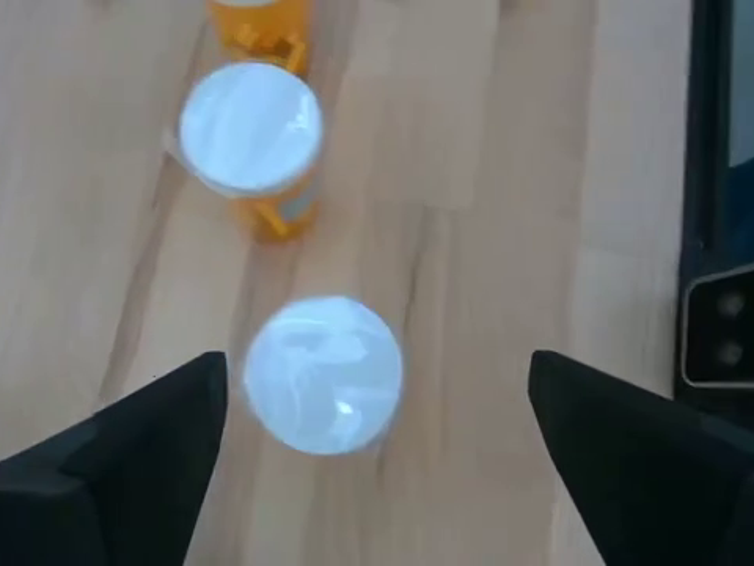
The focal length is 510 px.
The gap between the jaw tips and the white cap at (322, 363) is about 3.8 cm.
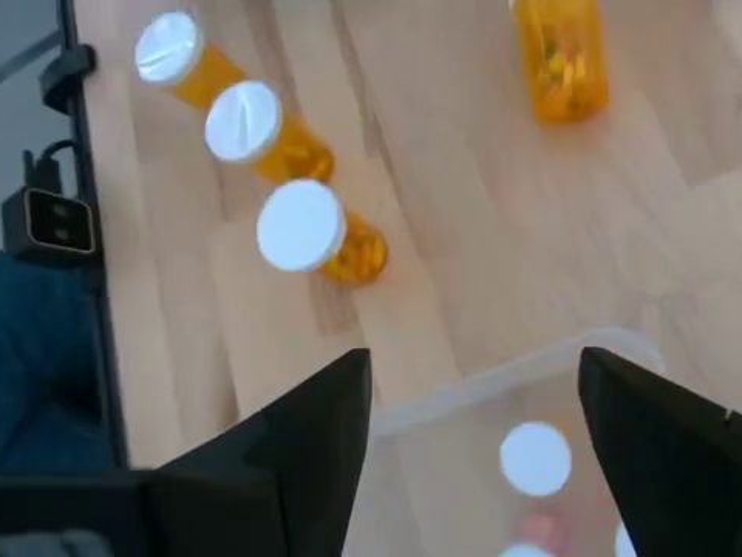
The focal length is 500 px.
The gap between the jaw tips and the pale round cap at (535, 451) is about 9.3 cm.
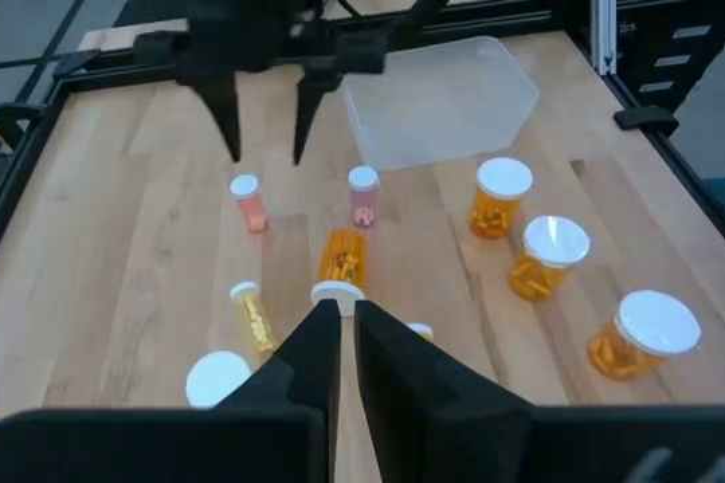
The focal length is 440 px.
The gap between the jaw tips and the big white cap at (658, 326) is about 27.6 cm.
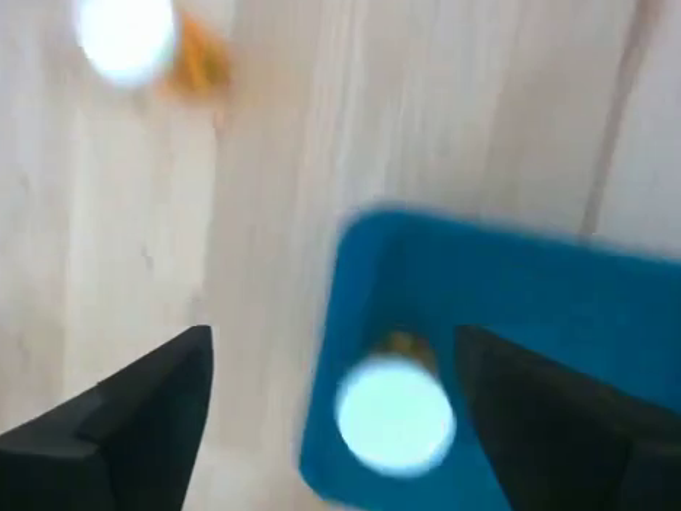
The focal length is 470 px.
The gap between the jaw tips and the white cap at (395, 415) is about 8.4 cm.
